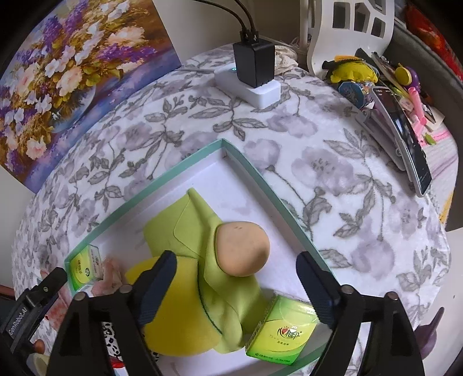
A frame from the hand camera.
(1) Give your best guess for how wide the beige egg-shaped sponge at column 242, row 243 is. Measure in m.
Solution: 0.047 m.
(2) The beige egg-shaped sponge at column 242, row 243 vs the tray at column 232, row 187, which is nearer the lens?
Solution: The beige egg-shaped sponge.
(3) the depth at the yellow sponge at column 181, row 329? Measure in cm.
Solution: 12.0 cm.
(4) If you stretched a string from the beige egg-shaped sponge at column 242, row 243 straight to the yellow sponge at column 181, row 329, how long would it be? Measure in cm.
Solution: 9.5 cm.
